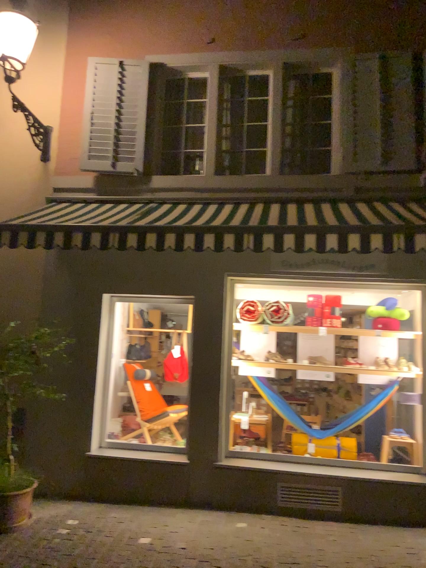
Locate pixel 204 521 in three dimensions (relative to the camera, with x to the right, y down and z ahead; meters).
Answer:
(-0.08, 2.29, 4.44)

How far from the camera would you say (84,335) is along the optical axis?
4980mm

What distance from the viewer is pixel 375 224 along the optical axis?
3.88 m

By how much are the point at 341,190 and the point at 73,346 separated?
319 centimetres

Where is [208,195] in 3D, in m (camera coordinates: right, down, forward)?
(-0.04, -0.85, 4.86)

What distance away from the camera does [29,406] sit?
4.62 meters

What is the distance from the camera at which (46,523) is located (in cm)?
425

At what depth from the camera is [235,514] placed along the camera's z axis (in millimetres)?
4727

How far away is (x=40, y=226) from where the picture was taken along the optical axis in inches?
167

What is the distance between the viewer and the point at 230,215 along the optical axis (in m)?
4.28

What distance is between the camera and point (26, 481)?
4.28 m

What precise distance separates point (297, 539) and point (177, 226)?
288 cm

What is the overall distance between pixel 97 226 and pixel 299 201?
1.89 meters

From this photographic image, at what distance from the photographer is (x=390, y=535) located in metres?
4.30

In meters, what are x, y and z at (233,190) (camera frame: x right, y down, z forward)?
(0.22, -0.92, 4.98)
